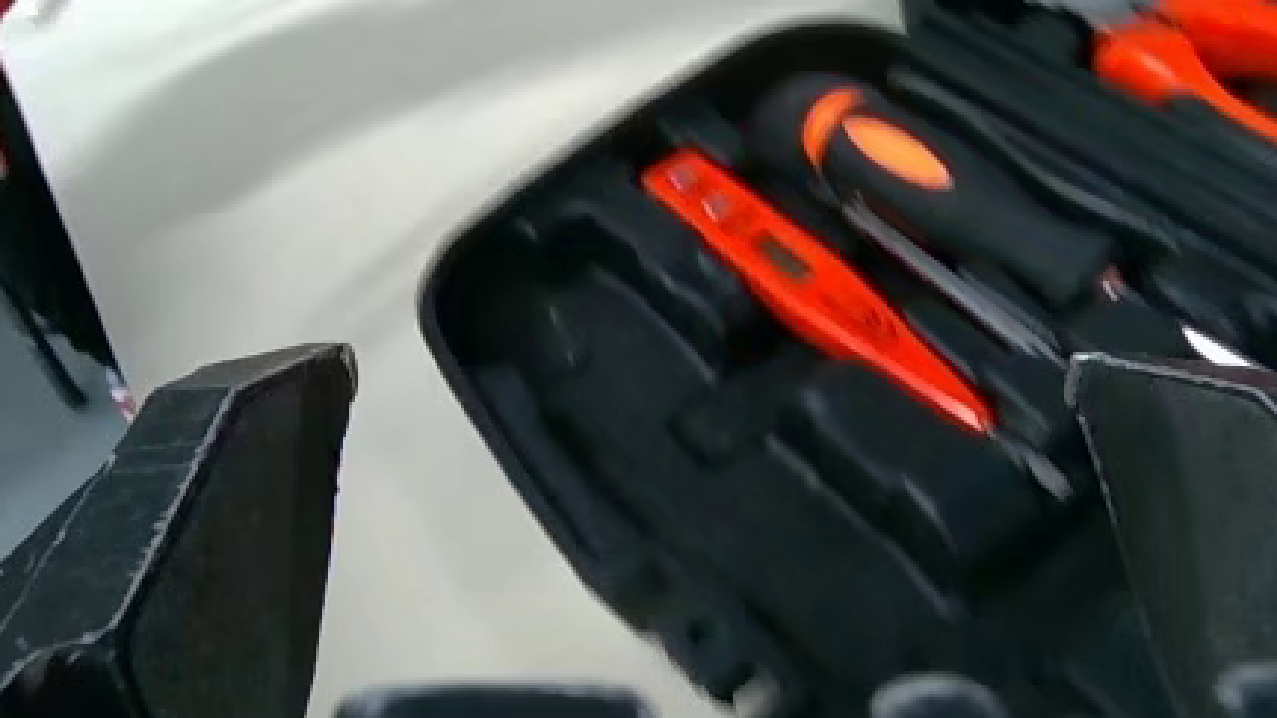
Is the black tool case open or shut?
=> It's open.
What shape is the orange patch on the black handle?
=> An elongated oval.
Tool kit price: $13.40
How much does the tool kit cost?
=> The tool kit costs $13.40.
With the gripper opened to 30 millimetres, will the red tester @ (817, 285) fit between the fingers? Write 1 for yes and 0 for no.
=> 1
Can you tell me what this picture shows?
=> A gripper with two dark jaws is positioned over a black tool case holding red, orange and black tools on a pale surface.
